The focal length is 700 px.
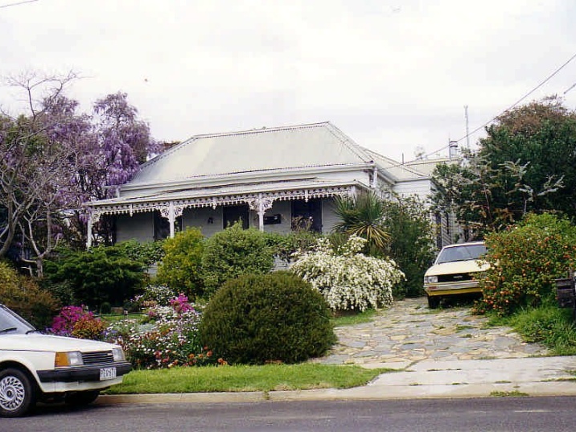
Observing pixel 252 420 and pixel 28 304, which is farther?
pixel 28 304

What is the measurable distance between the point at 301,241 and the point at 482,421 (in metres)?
14.2

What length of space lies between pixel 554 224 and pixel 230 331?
7186mm

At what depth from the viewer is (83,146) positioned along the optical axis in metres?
27.6

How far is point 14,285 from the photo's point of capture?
15374mm

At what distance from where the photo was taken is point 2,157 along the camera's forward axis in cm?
1707

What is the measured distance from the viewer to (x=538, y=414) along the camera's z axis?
736 cm

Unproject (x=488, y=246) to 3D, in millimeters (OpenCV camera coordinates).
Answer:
(4325, 659, 15167)

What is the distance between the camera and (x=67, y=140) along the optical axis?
2742 centimetres

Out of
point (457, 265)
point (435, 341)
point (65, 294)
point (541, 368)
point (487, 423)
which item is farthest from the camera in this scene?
point (65, 294)

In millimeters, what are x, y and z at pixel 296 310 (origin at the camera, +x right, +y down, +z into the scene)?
(147, 1638, 12250)

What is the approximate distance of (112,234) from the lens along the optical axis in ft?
93.5

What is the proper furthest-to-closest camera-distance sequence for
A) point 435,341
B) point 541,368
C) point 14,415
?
point 435,341
point 541,368
point 14,415

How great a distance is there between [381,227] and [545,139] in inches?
255

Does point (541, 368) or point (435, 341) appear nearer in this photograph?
point (541, 368)

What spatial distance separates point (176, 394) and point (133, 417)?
153cm

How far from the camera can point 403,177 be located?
28.9 m

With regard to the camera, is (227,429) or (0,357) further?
(0,357)

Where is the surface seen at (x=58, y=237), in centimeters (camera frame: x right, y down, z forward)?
(-914, 86, 2803)

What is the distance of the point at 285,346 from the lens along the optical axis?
1188 cm

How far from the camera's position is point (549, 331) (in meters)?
12.0

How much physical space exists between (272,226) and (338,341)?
42.2 ft

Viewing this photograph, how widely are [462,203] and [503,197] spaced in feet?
4.56
